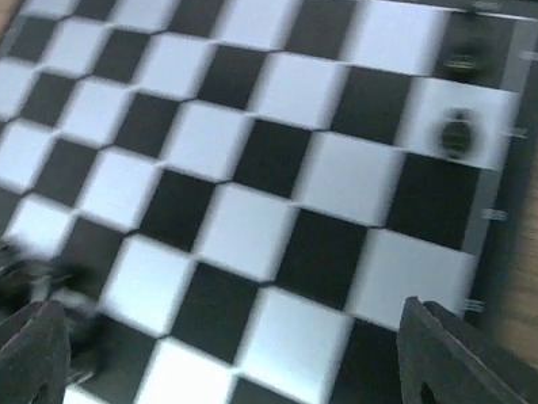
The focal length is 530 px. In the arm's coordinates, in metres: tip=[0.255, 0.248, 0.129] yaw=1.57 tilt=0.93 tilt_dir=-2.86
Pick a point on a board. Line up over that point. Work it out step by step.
Board: pixel (209, 133)
Where the gripper would land: (333, 363)
Error right in the picture: about -0.046 m
Error up in the picture: about 0.093 m
Picture right, in the arm's axes = (cos(yaw), sin(yaw)) = (cos(1.57), sin(1.57)) = (0.001, 1.000)
Picture up, in the arm's axes = (-sin(yaw), cos(yaw)) = (-1.000, 0.001)
Move = error right * picture right + error up * picture up = -0.046 * (0.001, 1.000) + 0.093 * (-1.000, 0.001) = (-0.093, -0.046) m
Goal = tip + move = (0.255, 0.248) + (-0.093, -0.046) = (0.162, 0.202) m
Distance to move = sqrt((-0.093)^2 + (-0.046)^2) = 0.104 m
Lined up to begin with (within 0.02 m)? 0.104 >= 0.02, so no
